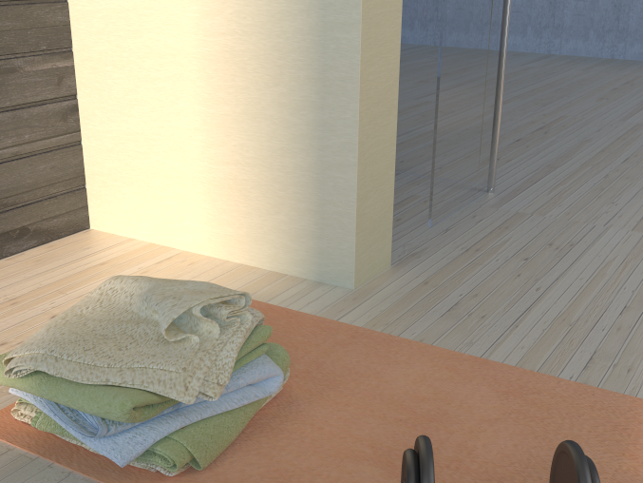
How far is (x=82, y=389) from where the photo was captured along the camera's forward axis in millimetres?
1287

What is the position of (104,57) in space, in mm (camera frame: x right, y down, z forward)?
(-573, -483, 2256)

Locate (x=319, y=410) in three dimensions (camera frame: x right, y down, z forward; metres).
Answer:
(0.00, 0.30, 1.49)

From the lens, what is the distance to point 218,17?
203cm

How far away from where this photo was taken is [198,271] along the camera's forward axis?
7.05 ft

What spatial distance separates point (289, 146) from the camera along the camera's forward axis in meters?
2.03

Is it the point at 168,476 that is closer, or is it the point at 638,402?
the point at 168,476

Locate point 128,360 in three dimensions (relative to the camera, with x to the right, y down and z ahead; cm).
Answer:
(-30, 19, 132)

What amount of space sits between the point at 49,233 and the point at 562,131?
247 centimetres

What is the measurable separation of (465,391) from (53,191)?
1.33 metres

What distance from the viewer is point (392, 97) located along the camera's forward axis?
2.04 meters

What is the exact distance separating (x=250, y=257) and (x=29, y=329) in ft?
1.96

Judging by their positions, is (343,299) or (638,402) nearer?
(638,402)

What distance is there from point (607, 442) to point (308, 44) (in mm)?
1071

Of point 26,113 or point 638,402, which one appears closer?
point 638,402

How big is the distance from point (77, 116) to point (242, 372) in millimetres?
1230

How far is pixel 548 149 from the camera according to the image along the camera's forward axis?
11.6ft

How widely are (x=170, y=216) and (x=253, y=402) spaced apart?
97cm

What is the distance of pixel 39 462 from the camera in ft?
4.37

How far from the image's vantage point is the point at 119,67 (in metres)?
2.24

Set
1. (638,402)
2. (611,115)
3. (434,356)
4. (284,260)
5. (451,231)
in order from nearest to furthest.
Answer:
(638,402) → (434,356) → (284,260) → (451,231) → (611,115)

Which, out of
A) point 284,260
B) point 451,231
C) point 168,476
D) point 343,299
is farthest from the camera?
point 451,231

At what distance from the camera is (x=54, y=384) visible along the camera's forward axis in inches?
51.8
